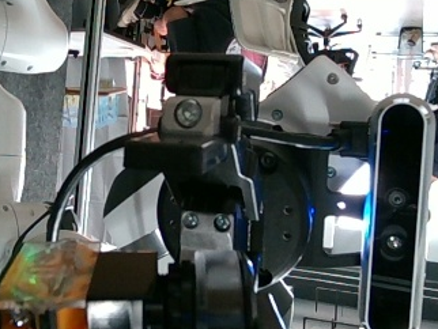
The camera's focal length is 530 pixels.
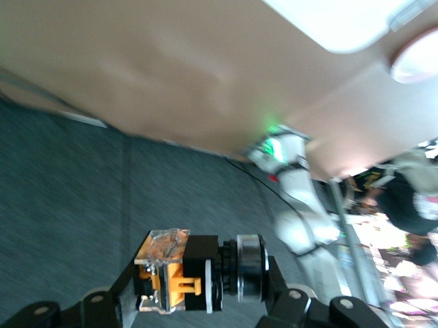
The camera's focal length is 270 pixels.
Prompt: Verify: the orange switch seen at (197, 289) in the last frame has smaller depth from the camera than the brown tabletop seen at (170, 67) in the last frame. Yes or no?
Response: Yes.

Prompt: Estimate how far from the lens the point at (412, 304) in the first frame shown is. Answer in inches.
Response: 9.1

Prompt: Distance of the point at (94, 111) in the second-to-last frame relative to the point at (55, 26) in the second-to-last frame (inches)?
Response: 27.7

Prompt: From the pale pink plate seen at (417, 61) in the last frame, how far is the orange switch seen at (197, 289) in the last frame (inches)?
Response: 36.0

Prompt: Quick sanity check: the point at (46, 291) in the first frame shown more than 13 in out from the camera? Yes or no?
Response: No.

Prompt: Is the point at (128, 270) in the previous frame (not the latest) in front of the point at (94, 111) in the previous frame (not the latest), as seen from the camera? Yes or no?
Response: Yes.

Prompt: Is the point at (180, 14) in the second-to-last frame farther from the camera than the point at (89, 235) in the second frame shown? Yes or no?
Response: Yes.

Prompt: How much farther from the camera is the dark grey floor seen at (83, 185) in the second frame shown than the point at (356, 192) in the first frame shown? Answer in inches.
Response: 17.7

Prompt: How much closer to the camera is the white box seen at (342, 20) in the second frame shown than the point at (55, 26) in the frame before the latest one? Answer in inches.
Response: 17.8

